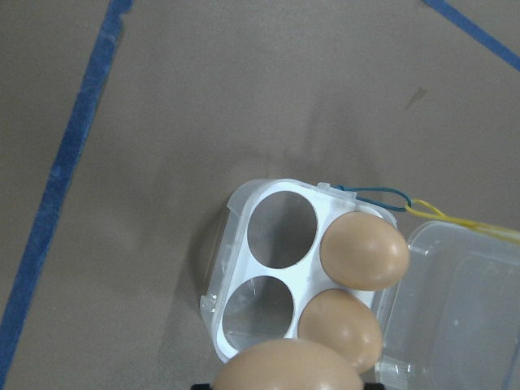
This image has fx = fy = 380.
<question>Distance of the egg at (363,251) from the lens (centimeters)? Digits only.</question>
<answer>20.2</answer>
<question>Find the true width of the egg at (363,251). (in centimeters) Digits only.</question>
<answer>4.7</answer>
